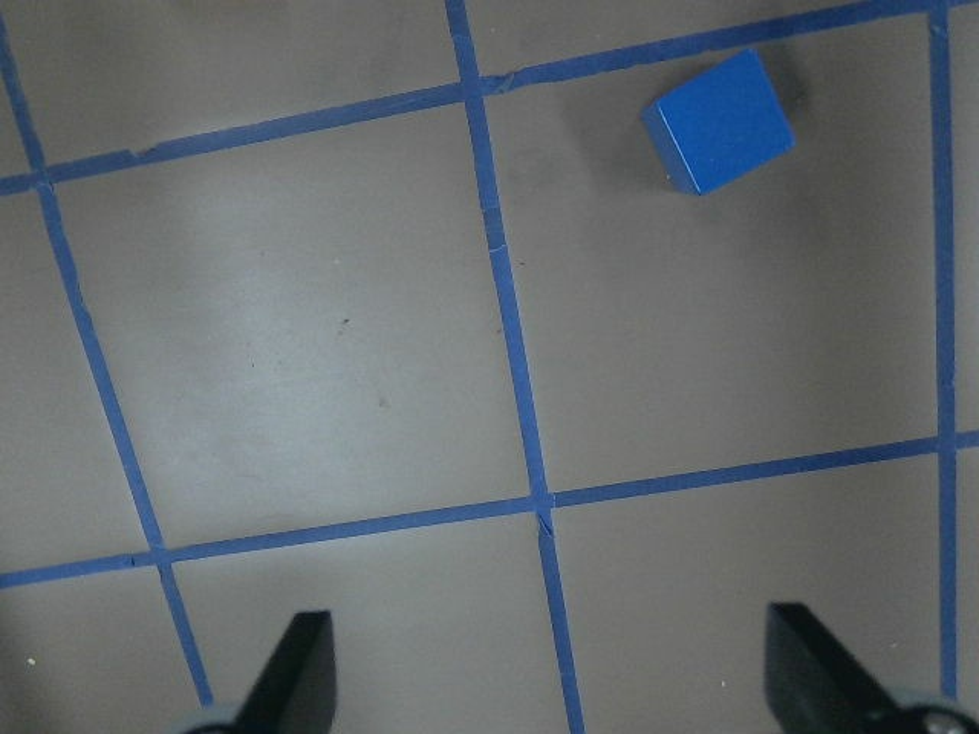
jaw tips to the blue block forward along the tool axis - 18 cm
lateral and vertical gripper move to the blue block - 9 cm to the right and 15 cm up
